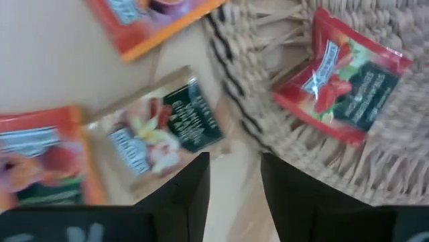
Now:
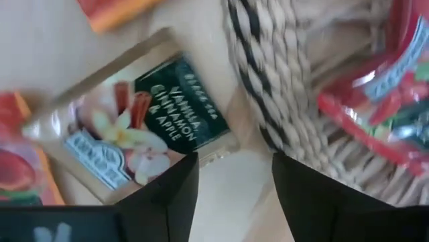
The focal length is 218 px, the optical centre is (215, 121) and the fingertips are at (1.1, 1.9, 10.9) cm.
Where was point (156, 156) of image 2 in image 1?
[171, 152]
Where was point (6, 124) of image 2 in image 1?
[63, 127]
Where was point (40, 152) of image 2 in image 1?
[86, 147]
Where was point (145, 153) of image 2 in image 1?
[163, 149]
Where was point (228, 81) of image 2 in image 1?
[215, 90]
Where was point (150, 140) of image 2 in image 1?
[168, 139]
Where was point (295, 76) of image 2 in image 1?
[259, 84]
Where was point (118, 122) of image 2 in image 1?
[148, 124]
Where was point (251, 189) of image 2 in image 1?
[239, 172]
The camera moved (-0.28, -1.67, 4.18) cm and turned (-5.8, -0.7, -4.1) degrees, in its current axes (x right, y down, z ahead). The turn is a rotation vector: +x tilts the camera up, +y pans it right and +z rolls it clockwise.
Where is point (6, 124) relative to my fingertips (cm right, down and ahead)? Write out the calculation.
In image 1: (63, 127)
Lens distortion: small
With the camera's turn undone = (63, 127) rotated by (5.8, 0.7, 4.1) degrees = (67, 94)
Shift in x = 67 − 6 = 61 px
Pixels from centre = 67 − 215 = -148 px
Depth = (focal length × move right − pixels from centre × move ahead) / shift = (218 × (-0.28) − (-148) × 4.18) / 61 = (-61.04 − (-618.64)) / 61 = 557.6 / 61 = 9.1 cm
Right of the camera = (x − centre x) × depth / focal length = (6 − 215) × 9.1 / 218 = -8.7 cm
Down from the camera = (y − centre y) × depth / focal length = (124 − 121) × 9.1 / 218 = 0.1 cm
From the fingertips = (right, down, depth) − fingertips = (-8.7, 0.1, 9.1) − (1.1, 1.9, 10.9) = (-9.8, -1.8, -1.8) cm
Between the fingers? no
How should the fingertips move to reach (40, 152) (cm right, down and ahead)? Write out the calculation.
In image 1: (86, 147)
Lens distortion: small
With the camera's turn undone = (86, 147) rotated by (5.8, 0.7, 4.1) degrees = (89, 116)
Shift in x = 89 − 40 = 49 px
Pixels from centre = 89 − 215 = -126 px
Depth = (focal length × move right − pixels from centre × move ahead) / shift = (218 × (-0.28) − (-126) × 4.18) / 49 = (-61.04 − (-526.68)) / 49 = 465.64 / 49 = 9.5 cm
Right of the camera = (x − centre x) × depth / focal length = (40 − 215) × 9.5 / 218 = -7.6 cm
Down from the camera = (y − centre y) × depth / focal length = (152 − 121) × 9.5 / 218 = 1.4 cm
From the fingertips = (right, down, depth) − fingertips = (-7.6, 1.4, 9.5) − (1.1, 1.9, 10.9) = (-8.7, -0.5, -1.4) cm
Between the fingers? no
